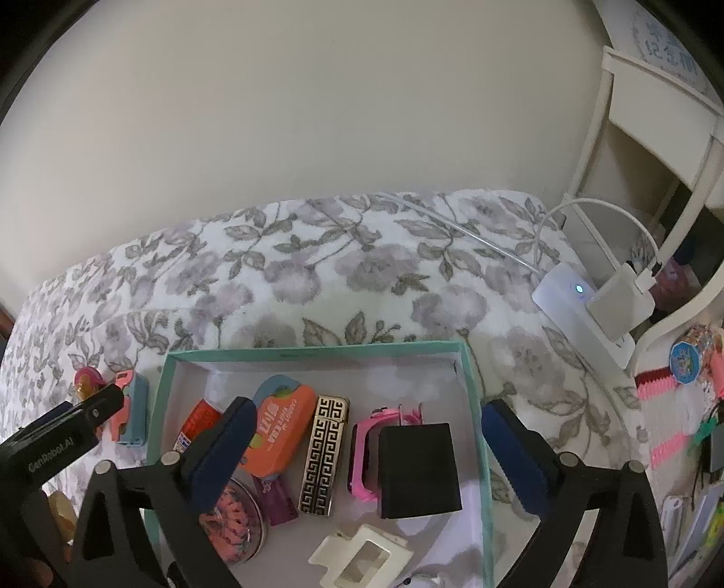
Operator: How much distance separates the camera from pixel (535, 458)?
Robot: Around 6.6 cm.
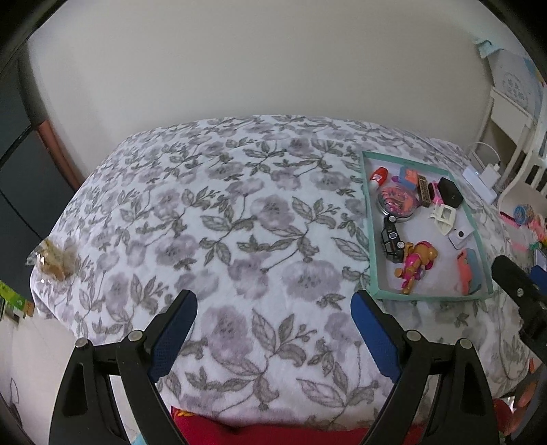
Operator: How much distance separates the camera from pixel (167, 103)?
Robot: Around 57.0 cm.
